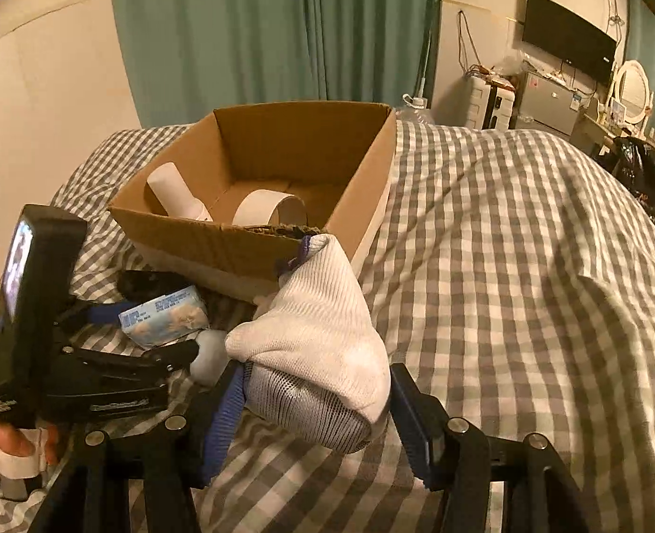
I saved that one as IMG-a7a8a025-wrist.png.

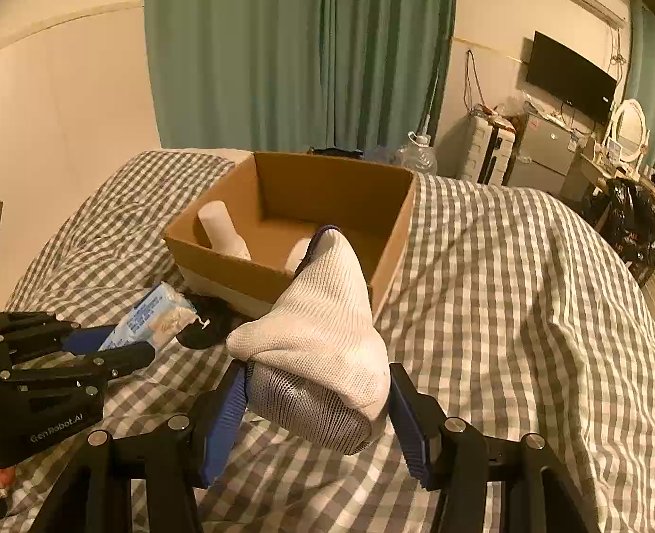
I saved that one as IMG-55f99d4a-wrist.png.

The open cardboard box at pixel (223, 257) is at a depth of 9.3 inches.
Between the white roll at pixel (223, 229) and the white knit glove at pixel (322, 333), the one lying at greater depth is the white roll.
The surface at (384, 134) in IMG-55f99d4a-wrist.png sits 81.5 inches from the camera.
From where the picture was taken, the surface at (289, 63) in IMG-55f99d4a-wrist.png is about 57.9 inches away.
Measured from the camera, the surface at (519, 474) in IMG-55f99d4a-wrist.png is 2.0 inches away.
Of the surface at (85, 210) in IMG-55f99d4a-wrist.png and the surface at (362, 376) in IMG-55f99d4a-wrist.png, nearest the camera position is the surface at (362, 376) in IMG-55f99d4a-wrist.png.
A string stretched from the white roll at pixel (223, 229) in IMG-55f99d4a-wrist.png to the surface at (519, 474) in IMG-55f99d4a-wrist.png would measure 12.5 inches.
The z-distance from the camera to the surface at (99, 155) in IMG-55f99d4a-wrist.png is 21.7 inches.
